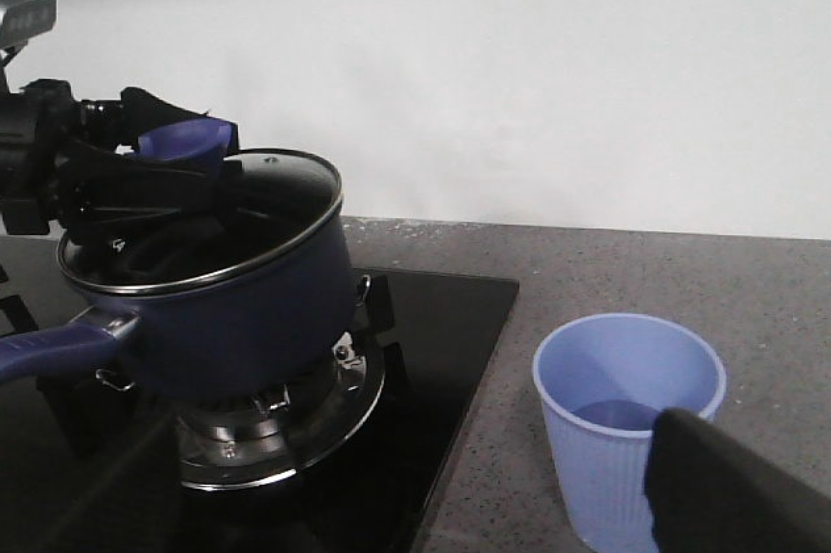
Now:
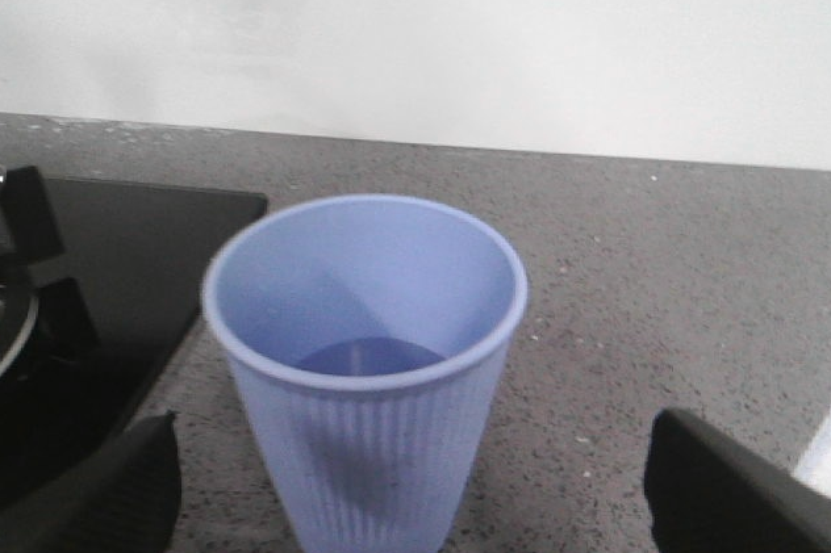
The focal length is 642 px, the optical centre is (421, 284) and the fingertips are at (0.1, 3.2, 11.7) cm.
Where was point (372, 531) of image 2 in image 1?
[628, 522]
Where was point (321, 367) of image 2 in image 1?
[588, 417]
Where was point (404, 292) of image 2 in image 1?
[642, 374]
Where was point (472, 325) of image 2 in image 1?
[688, 400]
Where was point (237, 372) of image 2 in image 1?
[548, 417]
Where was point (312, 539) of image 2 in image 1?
[587, 524]
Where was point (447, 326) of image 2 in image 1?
[670, 398]
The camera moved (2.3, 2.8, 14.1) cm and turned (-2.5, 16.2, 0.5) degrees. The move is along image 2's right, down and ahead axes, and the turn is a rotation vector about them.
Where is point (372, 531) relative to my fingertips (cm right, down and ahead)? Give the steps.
Match in image 1: (628, 522)
Lens distortion: small
Corrected for the turn = (628, 522) rotated by (2.5, -16.2, -0.5) degrees = (440, 479)
Shift in x = 440 - 372 = 68 px
Pixels from centre = 440 - 421 = 19 px
Depth = (focal length × move right - pixels from centre × move ahead) / shift = (642 × 2.3 - 19 × 14.1) / 68 = (1476.6 - 267.9) / 68 = 1208.7 / 68 = 17.8 cm
Right of the camera = (x - centre x) × depth / focal length = (372 - 421) × 17.8 / 642 = -1.4 cm
Down from the camera = (y - centre y) × depth / focal length = (531 - 284) × 17.8 / 642 = 6.8 cm
Offset = (right, down, depth) - fingertips = (-1.4, 6.8, 17.8) - (0.1, 3.2, 11.7) = (-1.5, 3.6, 6.1) cm
If I closed now, would that point be between the fingertips? no
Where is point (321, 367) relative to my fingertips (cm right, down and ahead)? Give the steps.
Match in image 1: (588, 417)
Lens distortion: small
Corrected for the turn = (588, 417) rotated by (2.5, -16.2, -0.5) degrees = (403, 383)
Shift in x = 403 - 321 = 82 px
Pixels from centre = 403 - 421 = -18 px
Depth = (focal length × move right - pixels from centre × move ahead) / shift = (642 × 2.3 - (-18) × 14.1) / 82 = (1476.6 - (-253.8)) / 82 = 1730.4 / 82 = 21.1 cm
Right of the camera = (x - centre x) × depth / focal length = (321 - 421) × 21.1 / 642 = -3.3 cm
Down from the camera = (y - centre y) × depth / focal length = (367 - 284) × 21.1 / 642 = 2.7 cm
Offset = (right, down, depth) - fingertips = (-3.3, 2.7, 21.1) - (0.1, 3.2, 11.7) = (-3.4, -0.5, 9.4) cm
If I closed now, would that point be between the fingertips? no
